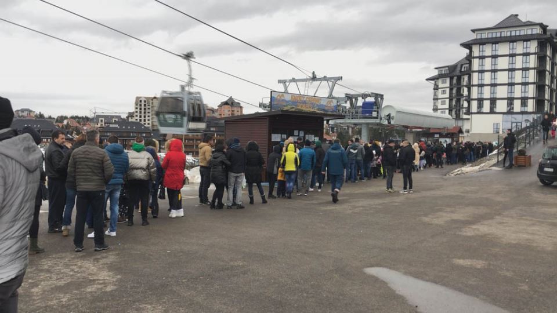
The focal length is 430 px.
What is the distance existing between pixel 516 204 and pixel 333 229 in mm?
6364

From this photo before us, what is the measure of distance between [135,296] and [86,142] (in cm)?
320

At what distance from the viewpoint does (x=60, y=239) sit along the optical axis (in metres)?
7.56

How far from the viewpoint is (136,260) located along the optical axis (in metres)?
6.23

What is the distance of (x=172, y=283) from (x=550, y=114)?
30229mm

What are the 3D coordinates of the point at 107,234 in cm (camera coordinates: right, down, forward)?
(-313, 143, 785)

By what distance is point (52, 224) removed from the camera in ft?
26.2

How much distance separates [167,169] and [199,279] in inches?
183

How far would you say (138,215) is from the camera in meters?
10.1

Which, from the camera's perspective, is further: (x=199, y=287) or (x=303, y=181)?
(x=303, y=181)

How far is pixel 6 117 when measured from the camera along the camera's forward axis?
253 centimetres

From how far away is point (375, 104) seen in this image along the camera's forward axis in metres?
37.9

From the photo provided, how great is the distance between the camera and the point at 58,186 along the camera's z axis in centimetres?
790

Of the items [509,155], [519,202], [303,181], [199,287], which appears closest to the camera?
[199,287]

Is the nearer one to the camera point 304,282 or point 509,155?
point 304,282

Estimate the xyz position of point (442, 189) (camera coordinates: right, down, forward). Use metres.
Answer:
(5.93, 1.18, 15.48)

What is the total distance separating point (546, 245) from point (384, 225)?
293 centimetres

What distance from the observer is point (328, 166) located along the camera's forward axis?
42.1ft

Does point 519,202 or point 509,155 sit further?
point 509,155

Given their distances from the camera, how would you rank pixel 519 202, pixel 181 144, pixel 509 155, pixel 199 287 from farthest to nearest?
pixel 509 155 > pixel 519 202 > pixel 181 144 > pixel 199 287

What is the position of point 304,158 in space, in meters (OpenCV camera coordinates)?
(0.84, 0.06, 13.69)

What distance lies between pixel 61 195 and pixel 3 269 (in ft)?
19.8

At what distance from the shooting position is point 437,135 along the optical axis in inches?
1719
